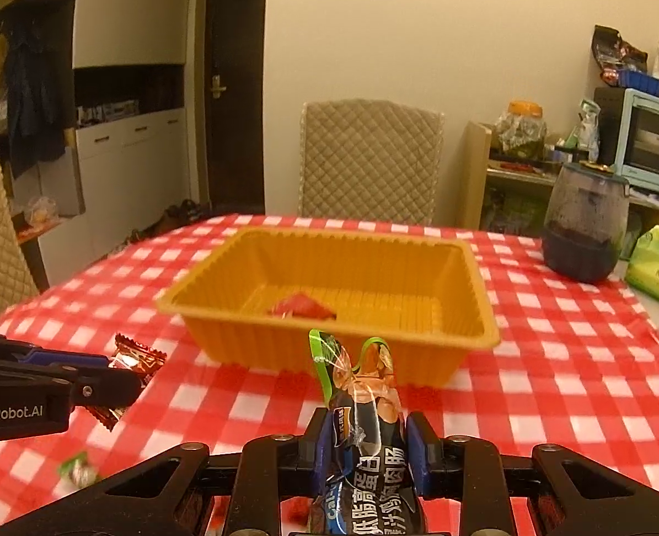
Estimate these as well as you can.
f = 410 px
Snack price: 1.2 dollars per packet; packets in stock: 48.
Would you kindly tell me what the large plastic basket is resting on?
The basket is resting on the table covered with a cloth.

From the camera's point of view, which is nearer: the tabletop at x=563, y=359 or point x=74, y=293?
The tabletop at x=563, y=359.

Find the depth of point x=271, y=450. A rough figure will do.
9 cm.

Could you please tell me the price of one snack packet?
One snack packet costs 1.2 dollars.

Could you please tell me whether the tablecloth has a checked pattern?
Yes, the tablecloth has a checked pattern.

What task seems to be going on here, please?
Sorting packaged snacks into a container

